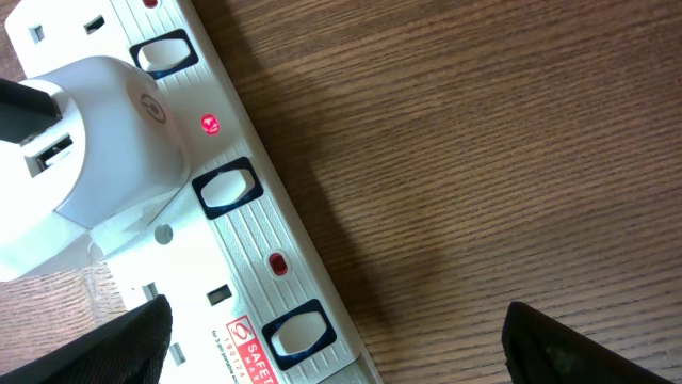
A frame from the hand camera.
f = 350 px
The red lamp at (209, 126) — depth? [centimetres]
=> 12 cm
Point (569, 350) and point (623, 308): which one is nearer to the camera?
=> point (569, 350)
How far from the camera would you say point (165, 216) is? [centimetres]
=> 12 cm
depth of point (115, 186)
[centimetres]
=> 9 cm
What's the depth to point (271, 65)? [centimetres]
=> 14 cm
Who's farther from the camera here, point (258, 355) or point (380, 53)?
=> point (380, 53)
Find the distance between the red lamp at (209, 126) and point (380, 53). [centimetres]
=> 7 cm
How far apart are point (165, 216) and point (258, 355) in real space, point to point? [centimetres]
=> 6 cm
